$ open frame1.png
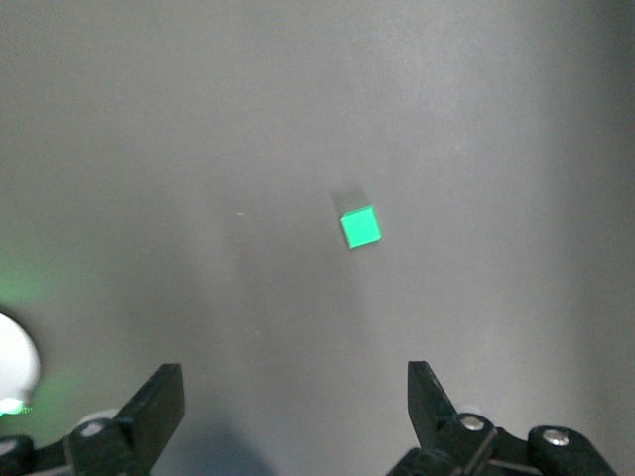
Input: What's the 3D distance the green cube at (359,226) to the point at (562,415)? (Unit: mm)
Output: It's about 347 mm.
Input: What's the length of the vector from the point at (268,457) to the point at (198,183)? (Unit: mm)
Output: I get 393 mm.
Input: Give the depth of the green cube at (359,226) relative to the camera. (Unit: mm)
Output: Close to 444 mm.
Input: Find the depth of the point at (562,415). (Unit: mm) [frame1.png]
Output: That's 473 mm.
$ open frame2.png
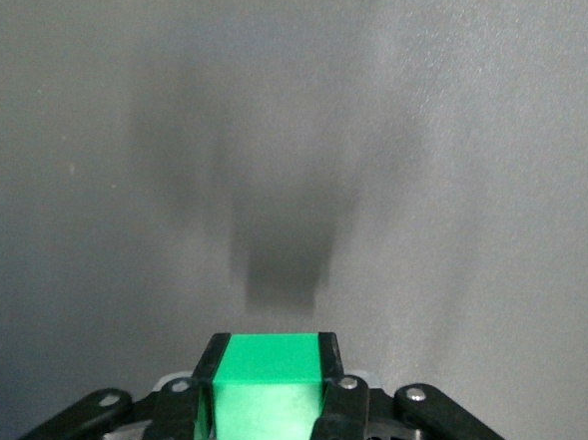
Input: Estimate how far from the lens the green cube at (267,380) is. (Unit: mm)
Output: 121 mm, roughly.
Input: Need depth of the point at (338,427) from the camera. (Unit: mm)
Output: 90 mm, roughly.
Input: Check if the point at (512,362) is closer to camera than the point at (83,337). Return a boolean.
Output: True
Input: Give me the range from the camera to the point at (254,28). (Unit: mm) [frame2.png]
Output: I'd estimate 181 mm.
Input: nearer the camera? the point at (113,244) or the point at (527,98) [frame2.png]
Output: I'd say the point at (527,98).
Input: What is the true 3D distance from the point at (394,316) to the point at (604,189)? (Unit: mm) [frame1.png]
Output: ~273 mm
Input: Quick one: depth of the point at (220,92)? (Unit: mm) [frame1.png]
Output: The camera is 453 mm from the point at (220,92).
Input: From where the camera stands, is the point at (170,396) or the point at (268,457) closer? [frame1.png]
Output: The point at (170,396) is nearer the lens.
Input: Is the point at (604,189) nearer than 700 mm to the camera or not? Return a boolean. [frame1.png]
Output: True
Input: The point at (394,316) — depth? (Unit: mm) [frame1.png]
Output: It's 478 mm away.
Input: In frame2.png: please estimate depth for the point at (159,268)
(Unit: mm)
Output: 205 mm from the camera.
